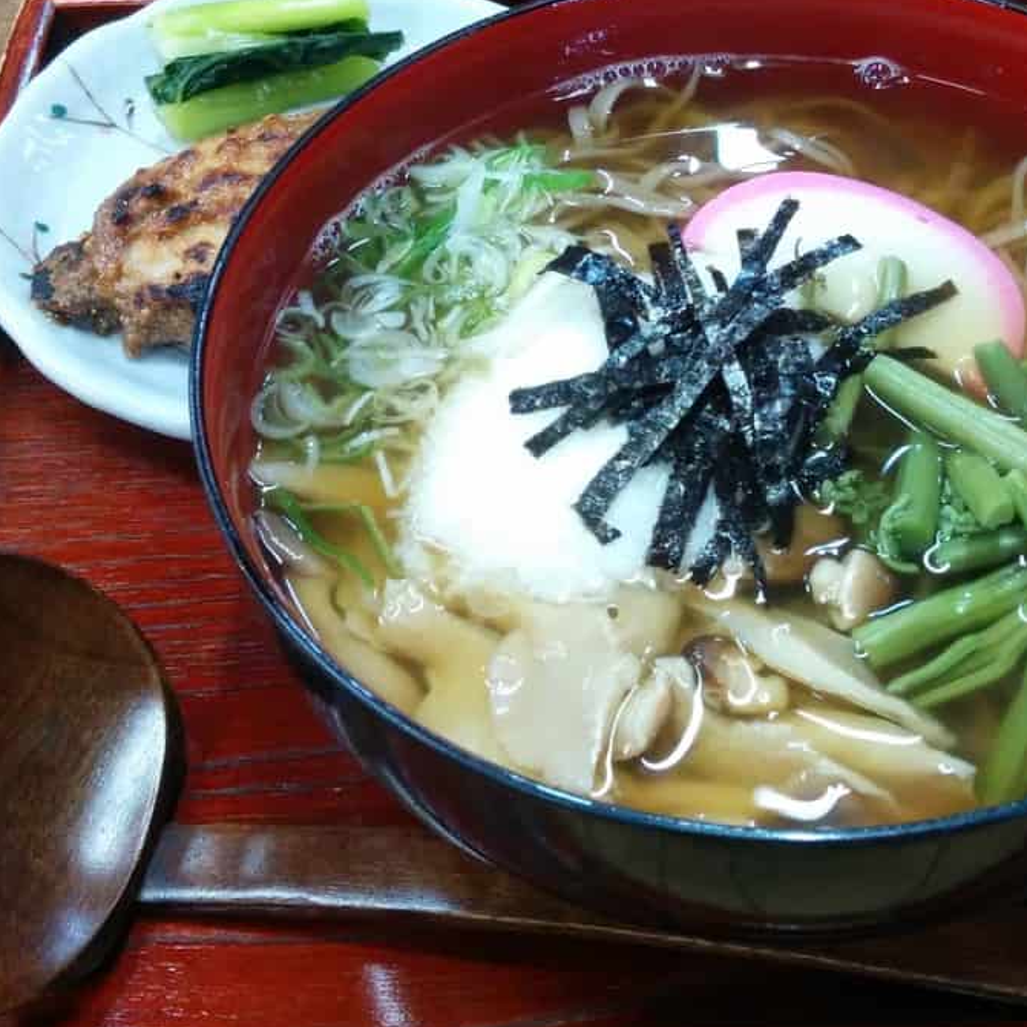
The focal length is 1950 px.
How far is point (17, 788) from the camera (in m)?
0.292
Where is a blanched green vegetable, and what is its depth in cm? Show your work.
Position in the image: (269, 62)
Edges: (144, 86), (402, 31)
Size in the image = √((402 − 144)² + (86 − 31)²) = 264 px
Actual size ≈ 5.6 cm
Depth = focal length × actual size ÷ size in the image = 1950 × 5.6 ÷ 264 = 41.4 cm
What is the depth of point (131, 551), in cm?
34.4
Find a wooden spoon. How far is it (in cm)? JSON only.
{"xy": [68, 802], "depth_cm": 29.4}
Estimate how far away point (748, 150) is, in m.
0.367
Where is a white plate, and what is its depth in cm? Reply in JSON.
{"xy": [108, 149], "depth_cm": 41.8}
